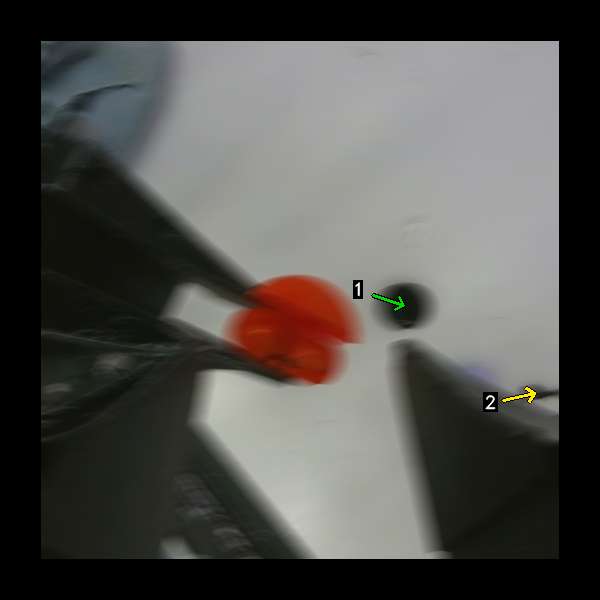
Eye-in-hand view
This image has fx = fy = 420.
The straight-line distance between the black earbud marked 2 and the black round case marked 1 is 158 millimeters.
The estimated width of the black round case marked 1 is 49 millimeters.
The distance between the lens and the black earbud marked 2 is 422 millimeters.
